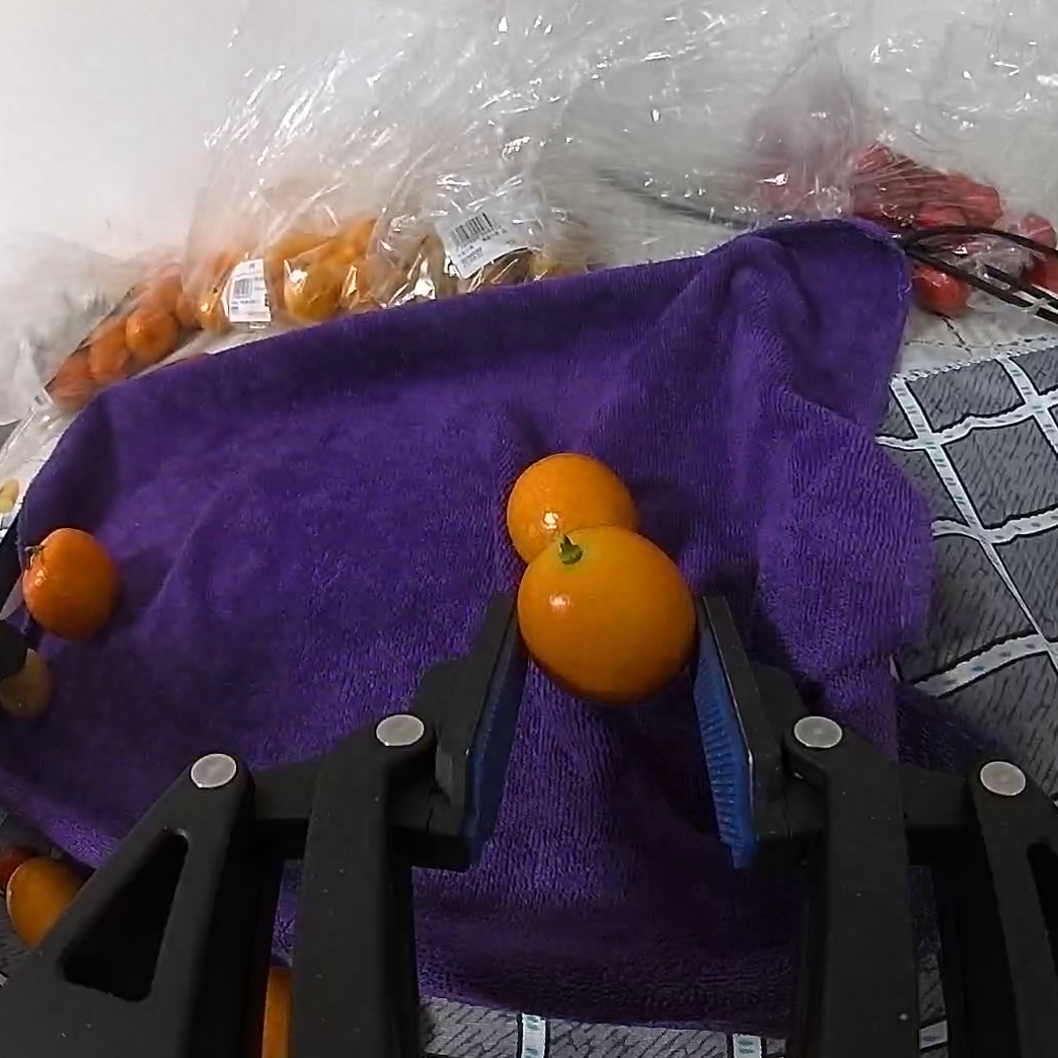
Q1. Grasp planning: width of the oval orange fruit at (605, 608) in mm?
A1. 31 mm

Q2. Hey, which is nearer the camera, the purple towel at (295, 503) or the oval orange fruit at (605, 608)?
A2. the oval orange fruit

